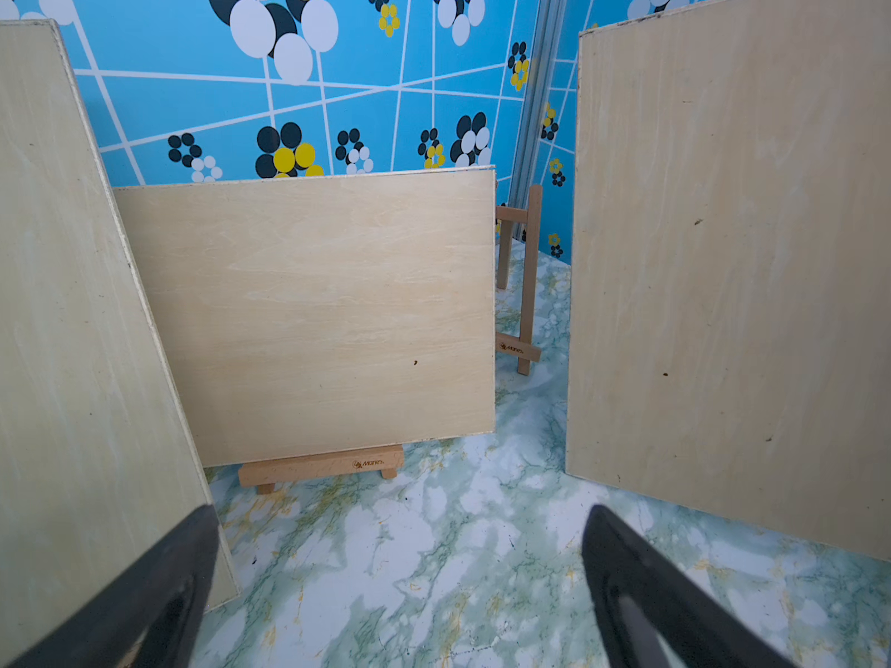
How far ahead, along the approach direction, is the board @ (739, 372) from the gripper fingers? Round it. About 21 centimeters
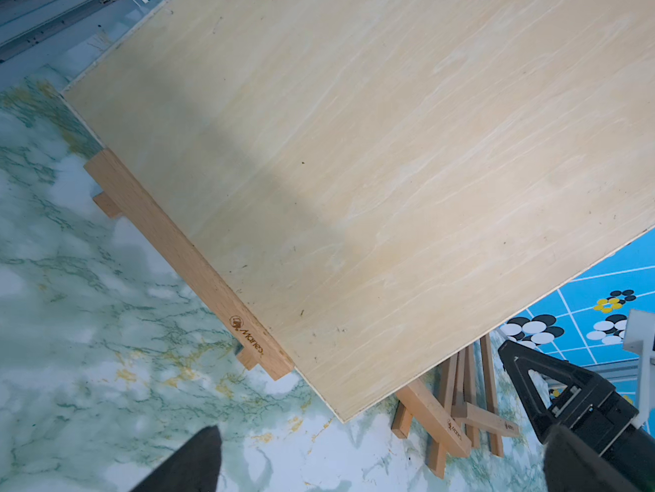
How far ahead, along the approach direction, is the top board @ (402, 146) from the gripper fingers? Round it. About 17 centimeters
